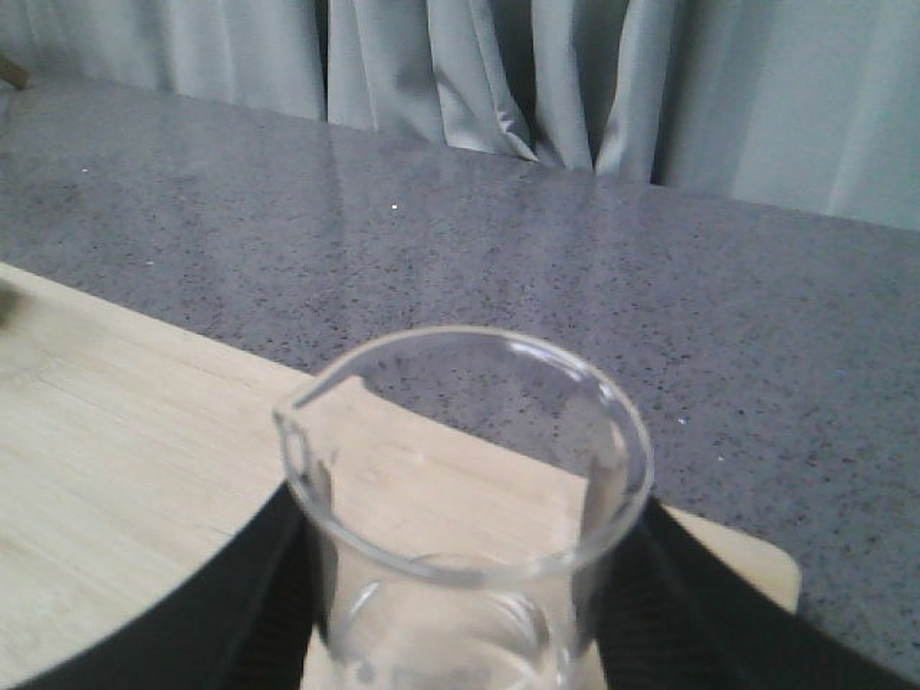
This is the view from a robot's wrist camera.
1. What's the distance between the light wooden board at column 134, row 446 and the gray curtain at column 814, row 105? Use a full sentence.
The distance separating the light wooden board at column 134, row 446 and the gray curtain at column 814, row 105 is roughly 16.7 inches.
